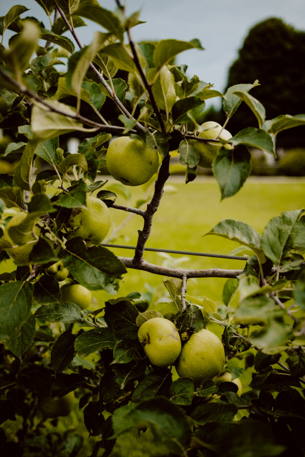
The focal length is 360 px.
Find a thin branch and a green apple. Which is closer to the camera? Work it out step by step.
Thin branch: at (179, 272), depth ≈ 60.1 cm
Green apple: at (201, 357), depth ≈ 47.4 cm
Depths: 47.4 < 60.1
Closer: green apple
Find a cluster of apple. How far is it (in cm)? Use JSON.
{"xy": [188, 355], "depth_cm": 47.9}
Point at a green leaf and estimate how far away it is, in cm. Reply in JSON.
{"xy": [54, 121], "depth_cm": 35.4}
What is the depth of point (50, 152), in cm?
51.7
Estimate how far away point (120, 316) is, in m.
0.52
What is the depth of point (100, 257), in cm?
42.7
